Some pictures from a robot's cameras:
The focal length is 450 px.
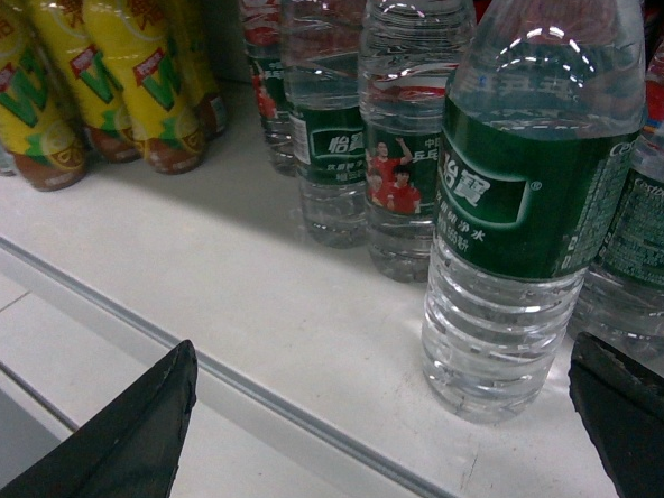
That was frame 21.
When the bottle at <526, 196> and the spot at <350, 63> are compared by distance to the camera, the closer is the bottle at <526, 196>.
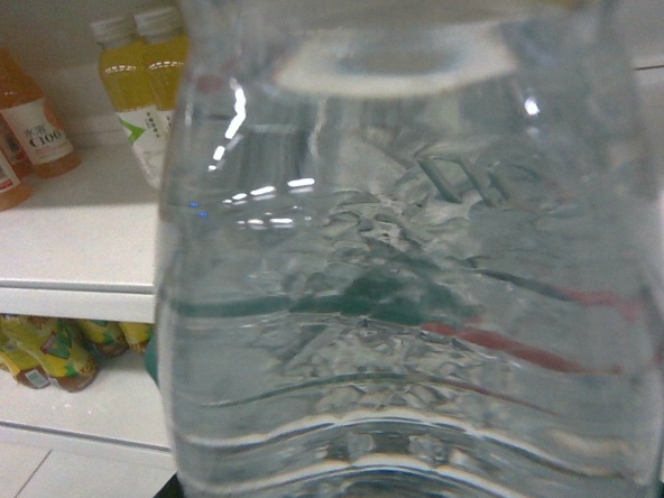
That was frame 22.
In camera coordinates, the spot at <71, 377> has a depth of 69.8 centimeters.
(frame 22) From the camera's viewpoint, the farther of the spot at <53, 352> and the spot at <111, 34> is the spot at <53, 352>.
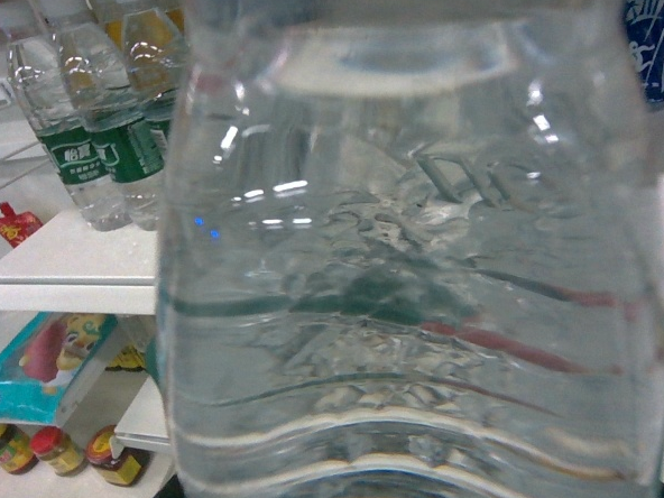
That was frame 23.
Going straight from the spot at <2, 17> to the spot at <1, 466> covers 88.7 centimeters.
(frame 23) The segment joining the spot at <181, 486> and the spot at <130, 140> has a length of 39.4 centimeters.
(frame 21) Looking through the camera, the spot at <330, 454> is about 23.7 centimeters away.
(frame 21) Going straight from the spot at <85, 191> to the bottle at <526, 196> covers 44.6 centimeters.
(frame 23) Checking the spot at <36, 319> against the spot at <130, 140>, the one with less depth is the spot at <130, 140>.
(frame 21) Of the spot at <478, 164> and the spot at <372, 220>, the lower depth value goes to the spot at <478, 164>.
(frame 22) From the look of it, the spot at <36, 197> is 60.9 centimeters from the camera.
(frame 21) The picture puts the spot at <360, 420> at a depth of 24.1 centimeters.
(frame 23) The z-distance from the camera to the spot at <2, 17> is 39.8 centimeters.
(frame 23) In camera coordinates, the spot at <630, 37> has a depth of 45.1 centimeters.
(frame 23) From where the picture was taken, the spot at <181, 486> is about 9.5 centimeters away.
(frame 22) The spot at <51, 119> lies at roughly 64.0 centimeters from the camera.
